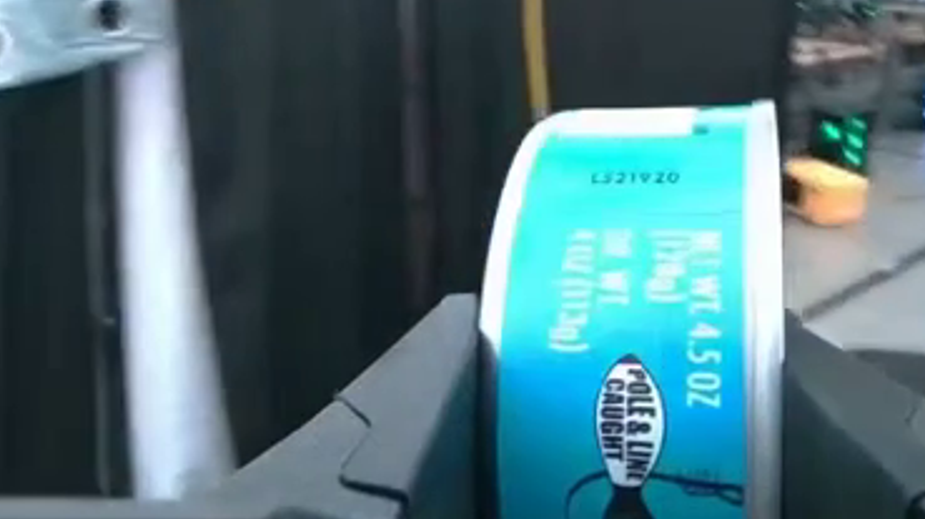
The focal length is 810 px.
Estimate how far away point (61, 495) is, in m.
1.196
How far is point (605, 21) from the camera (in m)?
1.692
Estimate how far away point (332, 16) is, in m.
1.451
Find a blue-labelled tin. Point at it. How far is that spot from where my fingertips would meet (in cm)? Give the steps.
Where the fingertips would meet: at (603, 346), depth ≈ 11.0 cm
Blue-labelled tin: at (635, 251), depth ≈ 9.0 cm
Forward = object depth - fingertip depth = 9.0 - 11.0 = -2.0 cm
Right of the fingertips ≈ 0.2 cm
Down from the fingertips ≈ -1.4 cm
Total distance = √(forward² + right² + down²) = √((-2.0)² + 0.2² + (-1.4)²) = 2.4 cm
